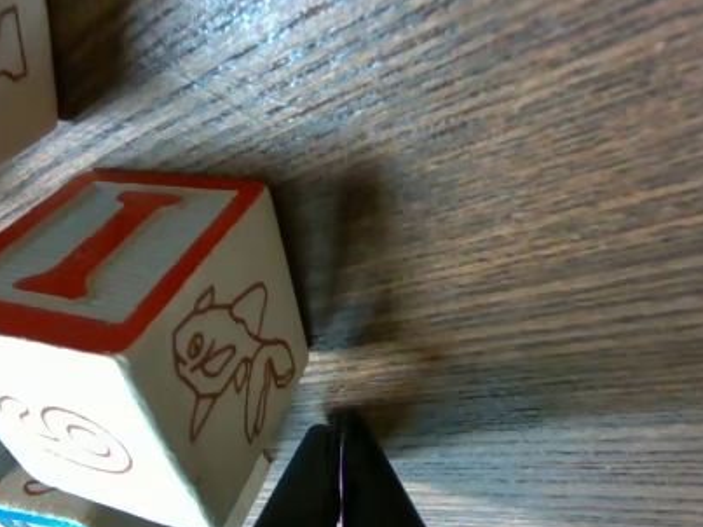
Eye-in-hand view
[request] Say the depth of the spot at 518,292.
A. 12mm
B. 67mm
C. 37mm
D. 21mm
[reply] B
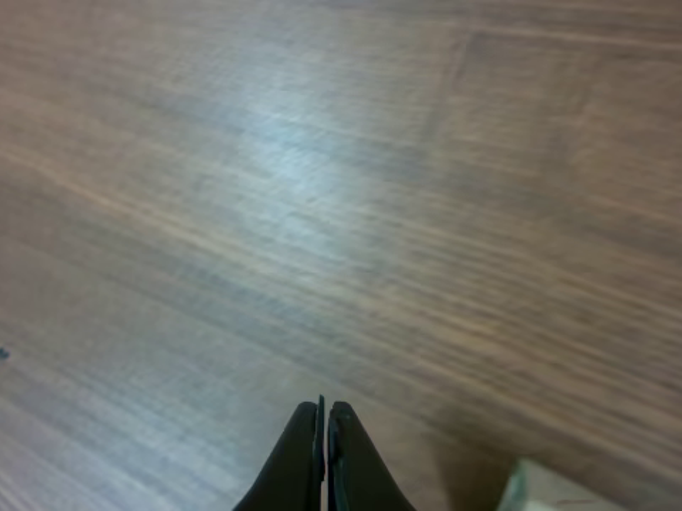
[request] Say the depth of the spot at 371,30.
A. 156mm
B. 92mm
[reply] A
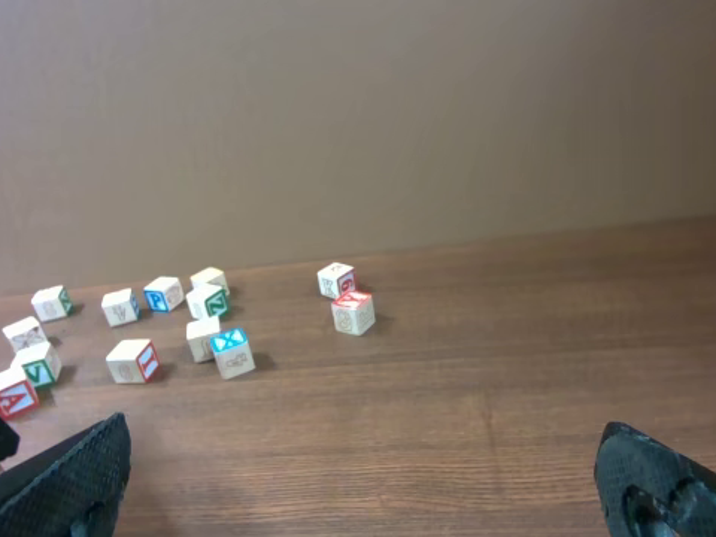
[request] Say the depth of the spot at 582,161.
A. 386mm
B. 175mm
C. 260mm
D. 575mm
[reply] D
